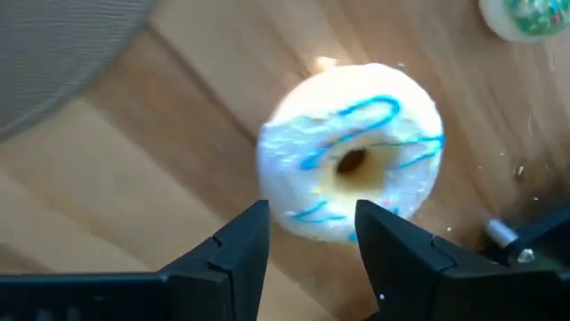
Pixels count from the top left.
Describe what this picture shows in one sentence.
A black two-fingered gripper is open near a pale-iced donut with blue stripes on a wooden surface, with part of a round green-and-white item at the top right and a grey mat-like object at the top left.
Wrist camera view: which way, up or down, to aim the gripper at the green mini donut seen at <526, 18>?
up
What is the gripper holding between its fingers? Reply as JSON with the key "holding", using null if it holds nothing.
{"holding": null}
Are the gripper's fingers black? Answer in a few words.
Yes, they are black.
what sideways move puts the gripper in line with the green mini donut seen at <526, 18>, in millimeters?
right: 84 mm
